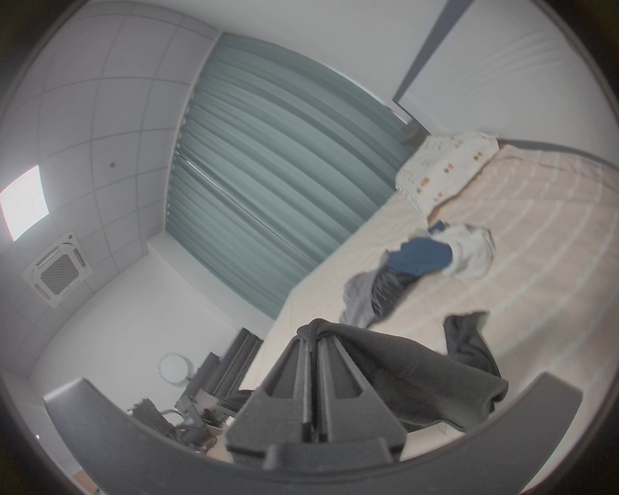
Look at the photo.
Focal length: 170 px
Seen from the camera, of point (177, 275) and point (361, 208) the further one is point (177, 275).
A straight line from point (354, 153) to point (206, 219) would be 7.0 ft long.
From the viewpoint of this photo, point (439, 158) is 1.8 ft away.
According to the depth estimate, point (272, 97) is 4.0 ft from the camera.
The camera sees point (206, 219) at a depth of 7.2 ft.
